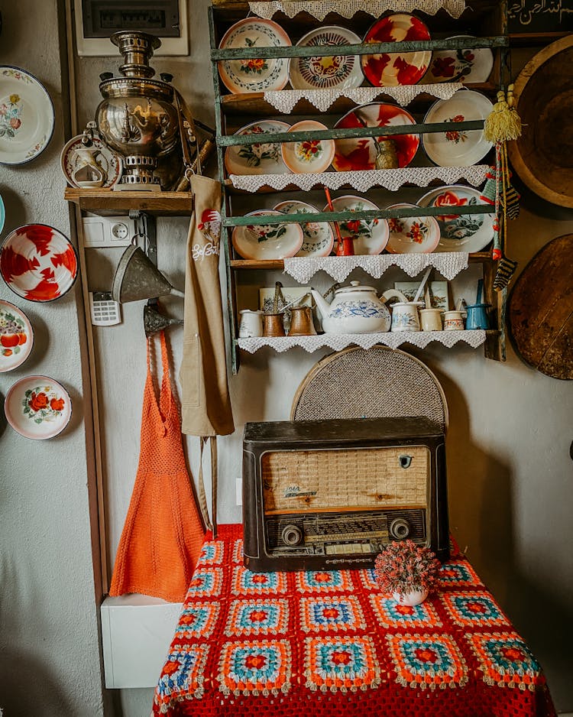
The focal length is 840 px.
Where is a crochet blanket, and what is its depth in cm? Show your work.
Location: (341, 645)
Opposite edges: (176, 633), (537, 663)
Size in pixels = √((537 - 176)² + (663 - 633)²) = 362 px
Physical size ≈ 81.9 cm
Distance = focal length × physical size / size in pixels = 840 × 81.9 / 362 = 190.0 cm
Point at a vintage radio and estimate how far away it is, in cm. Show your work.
Location: (341, 491)
Opposite edges: (243, 505), (445, 476)
Size in pixels = √((445 - 243)² + (505 - 476)²) = 204 px
Physical size ≈ 53.1 cm
Distance = focal length × physical size / size in pixels = 840 × 53.1 / 204 = 218.6 cm
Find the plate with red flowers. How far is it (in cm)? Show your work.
Location: (371, 144)
Opposite edges: (335, 153), (415, 121)
Size in pixels = √((415 - 335)² + (153 - 121)²) = 86 px
Physical size ≈ 25.5 cm
Distance = focal length × physical size / size in pixels = 840 × 25.5 / 86 = 249.1 cm
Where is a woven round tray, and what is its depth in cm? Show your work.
Location: (370, 387)
Opposite edges: (298, 387), (440, 387)
Size in pixels = 440 - 298 = 142 px
Physical size ≈ 42.8 cm
Distance = focal length × physical size / size in pixels = 840 × 42.8 / 142 = 253.2 cm
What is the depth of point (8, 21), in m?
2.47
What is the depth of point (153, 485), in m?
2.65
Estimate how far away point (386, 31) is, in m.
2.42
